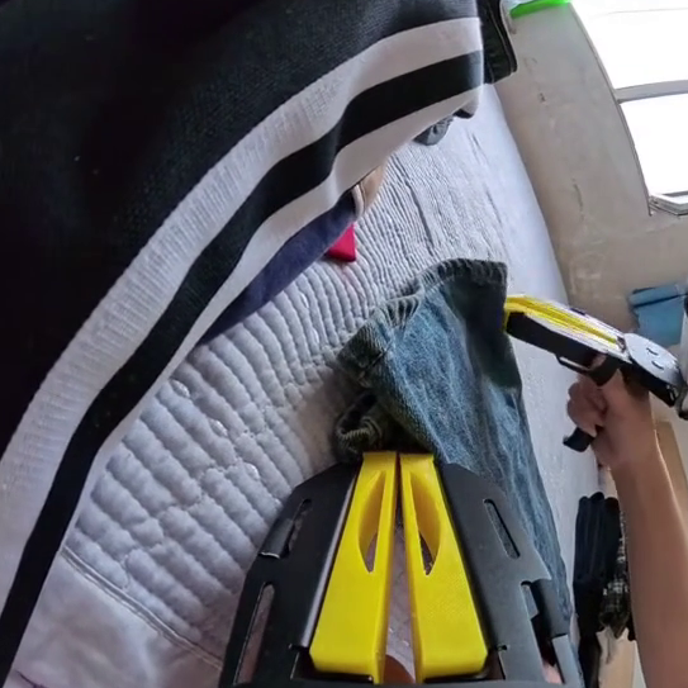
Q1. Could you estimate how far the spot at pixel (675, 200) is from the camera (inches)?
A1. 44.5 in

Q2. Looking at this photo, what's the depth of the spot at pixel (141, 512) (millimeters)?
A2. 87 mm

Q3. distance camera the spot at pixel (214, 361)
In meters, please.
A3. 0.120 m

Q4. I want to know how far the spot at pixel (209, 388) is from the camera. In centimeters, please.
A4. 11.6 cm

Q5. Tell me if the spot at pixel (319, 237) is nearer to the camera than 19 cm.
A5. Yes

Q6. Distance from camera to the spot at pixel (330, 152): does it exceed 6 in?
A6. No

